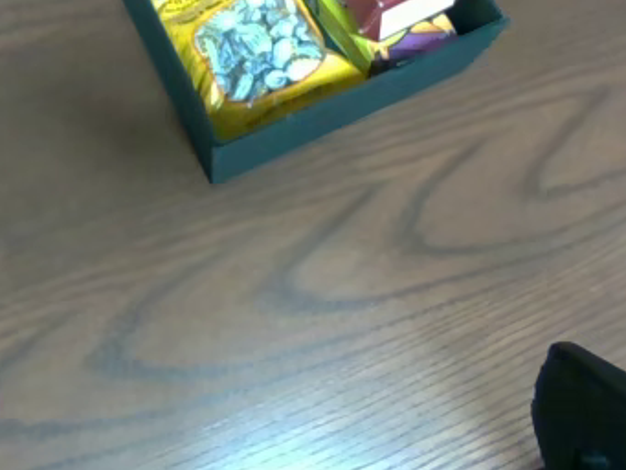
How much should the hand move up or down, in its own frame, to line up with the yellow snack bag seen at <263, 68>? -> It's 44mm down in the gripper's frame.
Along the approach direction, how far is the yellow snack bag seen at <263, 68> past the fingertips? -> 306mm from the fingertips.
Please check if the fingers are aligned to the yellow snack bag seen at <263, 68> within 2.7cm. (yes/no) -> no
